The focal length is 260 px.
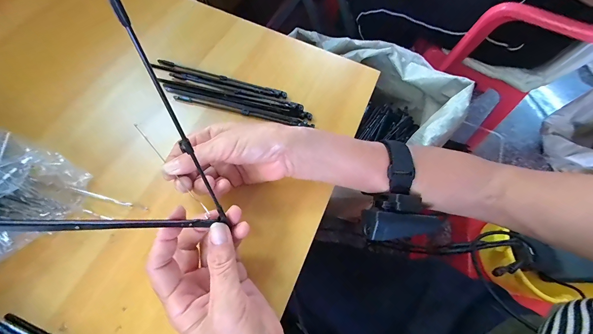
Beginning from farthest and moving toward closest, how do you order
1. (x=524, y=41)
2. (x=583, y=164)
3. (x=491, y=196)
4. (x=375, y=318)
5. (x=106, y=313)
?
(x=583, y=164)
(x=524, y=41)
(x=375, y=318)
(x=491, y=196)
(x=106, y=313)

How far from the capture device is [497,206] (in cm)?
25.4

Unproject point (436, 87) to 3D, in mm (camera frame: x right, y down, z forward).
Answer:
(253, -144, 469)

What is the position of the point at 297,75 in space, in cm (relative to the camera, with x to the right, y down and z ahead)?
(0.2, -12.2, 34.7)

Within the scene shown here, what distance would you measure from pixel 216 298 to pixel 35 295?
0.18 meters

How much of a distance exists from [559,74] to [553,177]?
56.5 cm

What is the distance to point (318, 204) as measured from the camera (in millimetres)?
277

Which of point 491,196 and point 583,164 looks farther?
point 583,164

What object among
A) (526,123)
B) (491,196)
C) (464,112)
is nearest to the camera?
(491,196)

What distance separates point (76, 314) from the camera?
226 millimetres

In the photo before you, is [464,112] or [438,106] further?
[438,106]

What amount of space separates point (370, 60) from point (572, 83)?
129.2 cm

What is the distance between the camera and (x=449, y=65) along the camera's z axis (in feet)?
2.38

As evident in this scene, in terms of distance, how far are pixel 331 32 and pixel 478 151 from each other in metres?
0.81

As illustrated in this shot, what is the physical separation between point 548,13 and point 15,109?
875mm

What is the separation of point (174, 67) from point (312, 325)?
1.329ft

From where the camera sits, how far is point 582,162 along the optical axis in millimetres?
793

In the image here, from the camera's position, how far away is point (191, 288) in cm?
20.0

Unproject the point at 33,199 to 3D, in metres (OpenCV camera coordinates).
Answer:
(-0.252, 0.031, 0.248)

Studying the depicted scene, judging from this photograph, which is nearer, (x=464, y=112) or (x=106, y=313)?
(x=106, y=313)

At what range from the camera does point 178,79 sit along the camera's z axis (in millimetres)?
328

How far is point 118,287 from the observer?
237mm

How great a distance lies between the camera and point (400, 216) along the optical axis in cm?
25.0
